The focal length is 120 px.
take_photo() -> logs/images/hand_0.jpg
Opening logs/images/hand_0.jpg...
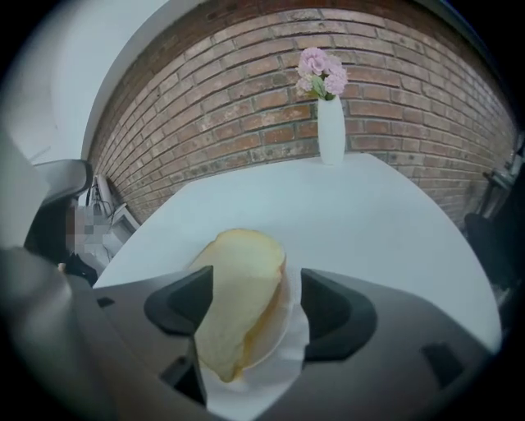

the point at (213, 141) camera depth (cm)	43.6
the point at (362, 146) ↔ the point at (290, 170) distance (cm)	28.8
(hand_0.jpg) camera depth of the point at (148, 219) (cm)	36.0
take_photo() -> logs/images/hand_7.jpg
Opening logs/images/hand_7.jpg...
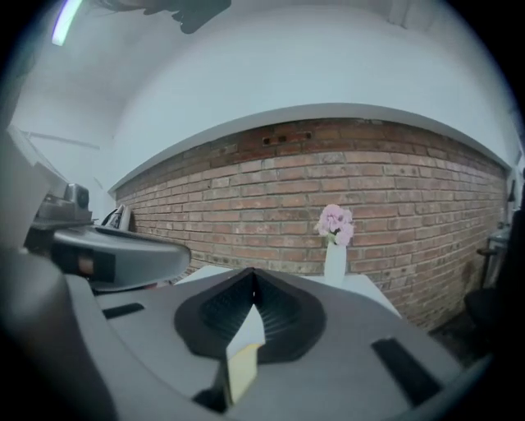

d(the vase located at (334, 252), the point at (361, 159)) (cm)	40.4
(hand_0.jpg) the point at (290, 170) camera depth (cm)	36.4
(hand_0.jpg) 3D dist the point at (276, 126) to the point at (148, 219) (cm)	55.8
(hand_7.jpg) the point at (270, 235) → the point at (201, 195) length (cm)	43.1
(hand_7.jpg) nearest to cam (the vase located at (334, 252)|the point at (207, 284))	point at (207, 284)
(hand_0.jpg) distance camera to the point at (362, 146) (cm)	34.0
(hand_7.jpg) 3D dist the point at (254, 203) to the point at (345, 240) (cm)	39.0
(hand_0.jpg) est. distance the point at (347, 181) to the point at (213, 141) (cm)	47.5
